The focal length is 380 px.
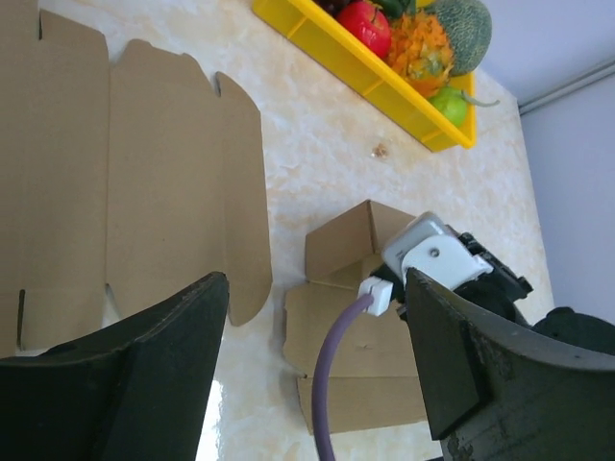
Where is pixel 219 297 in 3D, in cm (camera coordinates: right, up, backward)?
(-3.4, -2.4, -13.6)

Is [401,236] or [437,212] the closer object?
[401,236]

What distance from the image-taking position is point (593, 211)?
2.519 ft

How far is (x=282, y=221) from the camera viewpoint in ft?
1.252

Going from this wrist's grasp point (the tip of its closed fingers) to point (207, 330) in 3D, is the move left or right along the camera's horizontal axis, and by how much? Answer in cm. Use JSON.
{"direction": "left", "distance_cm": 3.5}

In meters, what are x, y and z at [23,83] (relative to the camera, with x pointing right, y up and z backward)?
(-0.199, 0.102, -0.256)

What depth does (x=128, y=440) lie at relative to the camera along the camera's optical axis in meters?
0.074

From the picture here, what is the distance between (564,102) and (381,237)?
0.816 m

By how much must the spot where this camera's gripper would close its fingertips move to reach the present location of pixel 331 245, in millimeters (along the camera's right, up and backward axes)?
(17, 6, -208)

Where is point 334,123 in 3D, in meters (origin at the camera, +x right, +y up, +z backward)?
(0.028, 0.133, -0.464)

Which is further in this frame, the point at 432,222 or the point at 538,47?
the point at 538,47

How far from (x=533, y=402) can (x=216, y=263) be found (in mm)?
284

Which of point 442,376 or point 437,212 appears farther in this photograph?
point 437,212

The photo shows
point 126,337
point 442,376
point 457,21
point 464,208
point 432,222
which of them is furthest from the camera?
point 464,208

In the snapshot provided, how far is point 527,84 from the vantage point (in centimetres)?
86.0

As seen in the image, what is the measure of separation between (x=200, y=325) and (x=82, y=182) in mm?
210

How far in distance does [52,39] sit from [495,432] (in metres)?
0.354

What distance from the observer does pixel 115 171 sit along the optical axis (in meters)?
0.283

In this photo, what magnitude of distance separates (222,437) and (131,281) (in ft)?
0.467

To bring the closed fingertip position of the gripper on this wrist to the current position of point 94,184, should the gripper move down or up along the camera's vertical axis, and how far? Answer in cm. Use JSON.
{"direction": "up", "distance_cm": 5.3}

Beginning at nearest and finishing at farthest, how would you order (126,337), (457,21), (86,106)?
(126,337) < (86,106) < (457,21)

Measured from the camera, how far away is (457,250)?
0.737ft

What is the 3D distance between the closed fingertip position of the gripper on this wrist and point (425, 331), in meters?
0.048

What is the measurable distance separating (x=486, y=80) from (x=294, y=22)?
0.562 metres

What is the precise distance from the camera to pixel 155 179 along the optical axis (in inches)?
11.86

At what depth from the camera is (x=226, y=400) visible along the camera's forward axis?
0.304 meters

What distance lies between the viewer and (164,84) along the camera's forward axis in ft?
1.066
